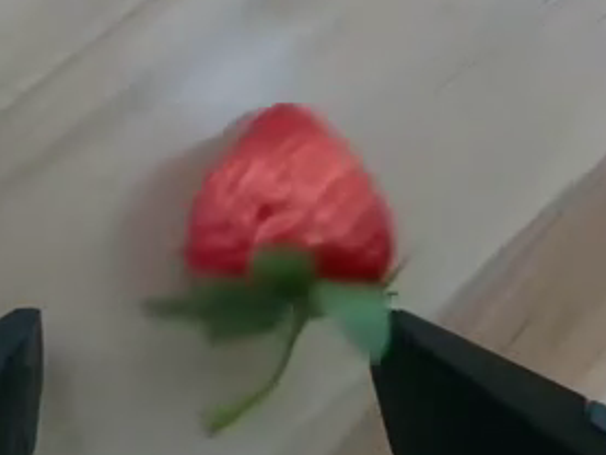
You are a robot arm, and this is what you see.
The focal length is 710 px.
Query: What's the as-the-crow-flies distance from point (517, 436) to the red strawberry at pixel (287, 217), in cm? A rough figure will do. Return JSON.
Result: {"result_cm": 5}
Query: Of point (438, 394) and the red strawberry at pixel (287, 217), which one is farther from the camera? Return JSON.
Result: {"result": "red strawberry at pixel (287, 217)"}
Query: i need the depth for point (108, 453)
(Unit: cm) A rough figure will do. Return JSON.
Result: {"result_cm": 12}
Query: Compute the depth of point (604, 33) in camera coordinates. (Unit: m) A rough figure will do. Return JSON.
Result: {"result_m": 0.17}
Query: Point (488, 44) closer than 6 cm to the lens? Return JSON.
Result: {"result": false}
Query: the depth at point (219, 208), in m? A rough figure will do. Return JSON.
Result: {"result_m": 0.12}
